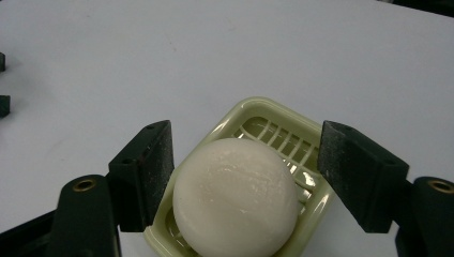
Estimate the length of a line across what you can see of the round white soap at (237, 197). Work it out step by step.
True size ≈ 6.4 cm
Endpoints: (172, 197), (298, 197)
Size in the image = 298 - 172 = 126 px
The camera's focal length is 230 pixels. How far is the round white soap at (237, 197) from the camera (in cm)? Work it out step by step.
Distance from the camera = focal length * true size / size in the image = 230 * 6.4 / 126 = 11.7 cm
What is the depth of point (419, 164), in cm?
16.5
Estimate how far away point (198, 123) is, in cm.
20.4
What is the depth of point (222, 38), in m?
0.26
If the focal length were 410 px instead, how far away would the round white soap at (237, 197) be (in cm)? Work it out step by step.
Distance from the camera = focal length * true size / size in the image = 410 * 6.4 / 126 = 20.8 cm
